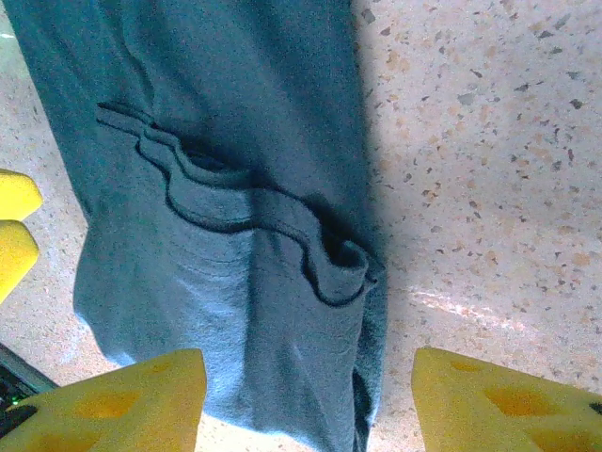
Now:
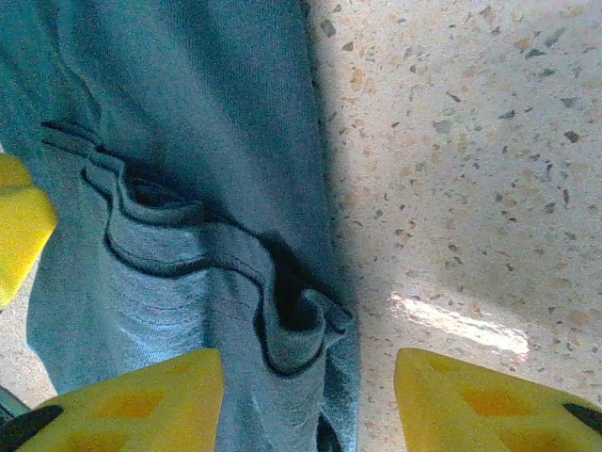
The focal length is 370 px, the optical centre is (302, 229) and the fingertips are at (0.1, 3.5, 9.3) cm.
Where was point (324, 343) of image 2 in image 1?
[363, 285]
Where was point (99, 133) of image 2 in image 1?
[151, 112]
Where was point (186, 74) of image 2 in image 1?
[243, 55]
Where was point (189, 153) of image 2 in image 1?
[237, 127]
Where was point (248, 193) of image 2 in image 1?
[293, 161]
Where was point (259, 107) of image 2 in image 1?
[307, 84]
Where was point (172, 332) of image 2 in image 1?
[224, 284]
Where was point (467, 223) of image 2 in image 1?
[486, 182]
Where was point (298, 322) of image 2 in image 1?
[346, 260]
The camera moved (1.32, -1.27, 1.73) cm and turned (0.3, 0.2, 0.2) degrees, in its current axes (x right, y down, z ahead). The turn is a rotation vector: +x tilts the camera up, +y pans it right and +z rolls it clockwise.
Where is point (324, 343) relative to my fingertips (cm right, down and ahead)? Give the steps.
In image 1: (363, 285)
Lens distortion: small
Without the rotation = (363, 285) rotated by (-0.3, -0.2, -0.2) degrees = (362, 287)
Shift in y = 287 - 343 = -56 px
Pixels from centre = 287 - 229 = 58 px
Depth = (focal length * move down - pixels from centre * move ahead) / shift = (370 * (-1.27) - 58 * 1.73) / (-56) = (-469.9 - 100.34) / (-56) = -570.24 / (-56) = 10.2 cm
Right of the camera = (x - centre x) * depth / focal length = (324 - 302) * 10.2 / 370 = 0.6 cm
Down from the camera = (y - centre y) * depth / focal length = (343 - 229) * 10.2 / 370 = 3.1 cm
From the fingertips = (right, down, depth) - fingertips = (0.6, 3.1, 10.2) - (0.1, 3.5, 9.3) = (0.5, -0.4, 0.9) cm
Between the fingers? maybe
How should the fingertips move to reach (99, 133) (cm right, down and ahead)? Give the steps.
In image 1: (151, 112)
Lens distortion: small
Without the rotation = (151, 112) rotated by (-0.3, -0.2, -0.2) degrees = (149, 114)
Shift in x = 149 - 99 = 50 px
Pixels from centre = 149 - 302 = -153 px
Depth = (focal length * move right - pixels from centre * move ahead) / shift = (370 * 1.32 - (-153) * 1.73) / 50 = (488.4 - (-264.69)) / 50 = 753.09 / 50 = 15.1 cm
Right of the camera = (x - centre x) * depth / focal length = (99 - 302) * 15.1 / 370 = -8.3 cm
Down from the camera = (y - centre y) * depth / focal length = (133 - 229) * 15.1 / 370 = -3.9 cm
From the fingertips = (right, down, depth) - fingertips = (-8.3, -3.9, 15.1) - (0.1, 3.5, 9.3) = (-8.4, -7.4, 5.8) cm
Between the fingers? no
